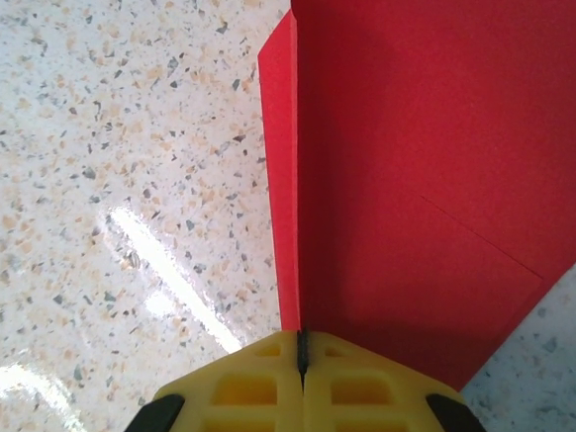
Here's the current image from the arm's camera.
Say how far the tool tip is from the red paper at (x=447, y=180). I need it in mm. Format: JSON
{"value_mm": 54}
